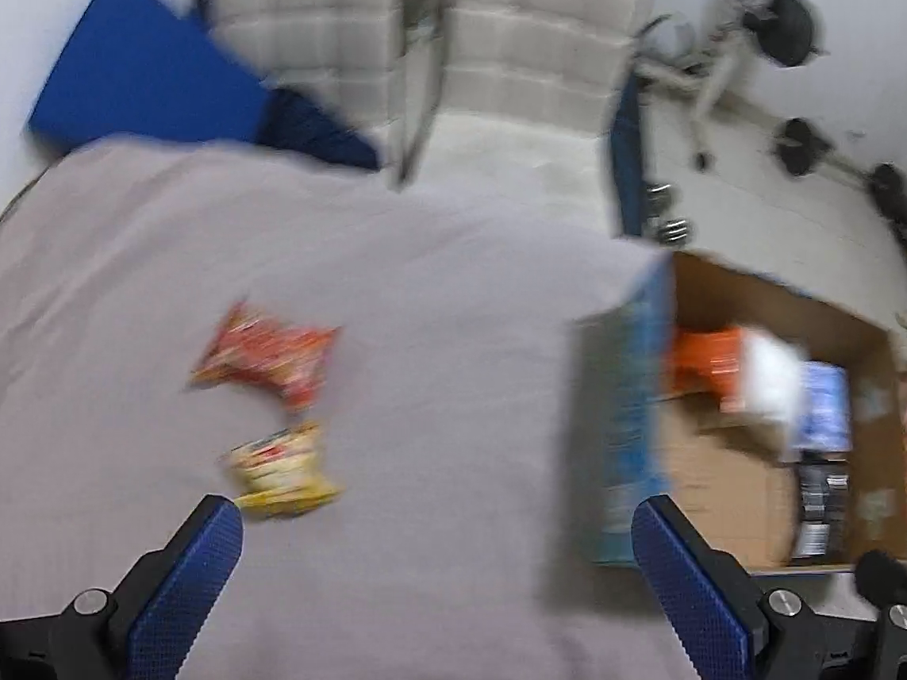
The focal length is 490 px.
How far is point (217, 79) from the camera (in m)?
0.703
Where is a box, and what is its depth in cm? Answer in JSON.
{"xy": [621, 421], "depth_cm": 38.9}
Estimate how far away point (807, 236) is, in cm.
160.8
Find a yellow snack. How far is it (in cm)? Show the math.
Location: (284, 470)
Endpoints: (266, 439), (293, 516)
Apparent size = √((293 - 266)² + (516 - 439)²) = 82 px
True size ≈ 6.4 cm
Depth = focal length · true size / apparent size = 490 · 6.4 / 82 = 38.2 cm
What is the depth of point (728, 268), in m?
0.367
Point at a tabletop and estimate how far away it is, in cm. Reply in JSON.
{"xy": [431, 310], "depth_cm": 45.4}
